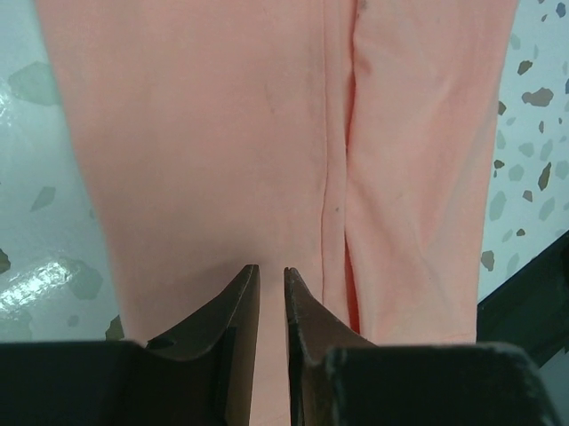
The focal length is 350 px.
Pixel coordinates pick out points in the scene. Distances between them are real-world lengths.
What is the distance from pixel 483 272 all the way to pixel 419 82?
0.495 feet

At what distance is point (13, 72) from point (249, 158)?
3.53 inches

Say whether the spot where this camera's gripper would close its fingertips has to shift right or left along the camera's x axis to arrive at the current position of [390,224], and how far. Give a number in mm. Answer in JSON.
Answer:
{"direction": "right", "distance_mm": 64}

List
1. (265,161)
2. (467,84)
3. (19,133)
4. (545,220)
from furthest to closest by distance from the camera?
(545,220)
(467,84)
(265,161)
(19,133)

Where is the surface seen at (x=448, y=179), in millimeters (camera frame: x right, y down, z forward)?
(93, -21, 203)

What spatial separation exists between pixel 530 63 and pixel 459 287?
0.492 ft

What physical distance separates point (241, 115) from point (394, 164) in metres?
0.085

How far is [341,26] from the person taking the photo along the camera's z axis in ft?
0.523

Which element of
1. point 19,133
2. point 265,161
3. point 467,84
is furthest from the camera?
point 467,84

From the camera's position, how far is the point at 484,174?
0.722ft

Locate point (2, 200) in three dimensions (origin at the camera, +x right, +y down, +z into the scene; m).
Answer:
(-0.106, -0.006, 0.126)

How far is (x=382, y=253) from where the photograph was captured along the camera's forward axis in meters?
0.197

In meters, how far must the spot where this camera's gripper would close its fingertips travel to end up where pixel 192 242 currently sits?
0.040

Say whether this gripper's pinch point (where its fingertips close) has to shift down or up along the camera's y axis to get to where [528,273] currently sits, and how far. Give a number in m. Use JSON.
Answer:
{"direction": "down", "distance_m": 0.022}

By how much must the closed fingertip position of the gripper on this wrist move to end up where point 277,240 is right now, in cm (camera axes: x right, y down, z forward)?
(0.2, -1.2, 2.7)

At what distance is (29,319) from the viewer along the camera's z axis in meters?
0.140

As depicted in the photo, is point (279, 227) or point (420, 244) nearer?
point (279, 227)

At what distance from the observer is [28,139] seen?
124 mm

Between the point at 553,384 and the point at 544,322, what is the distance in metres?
0.084

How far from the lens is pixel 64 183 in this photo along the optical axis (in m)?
0.132

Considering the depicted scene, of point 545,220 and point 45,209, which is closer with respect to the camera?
point 45,209

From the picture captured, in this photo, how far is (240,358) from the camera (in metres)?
0.086

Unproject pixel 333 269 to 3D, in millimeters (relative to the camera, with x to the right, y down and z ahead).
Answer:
(24, 29, 189)

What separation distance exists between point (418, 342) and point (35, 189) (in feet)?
0.739

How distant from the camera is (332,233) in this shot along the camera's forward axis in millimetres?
183

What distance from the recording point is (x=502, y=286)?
10.41 inches

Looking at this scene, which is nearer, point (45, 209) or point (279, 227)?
point (45, 209)
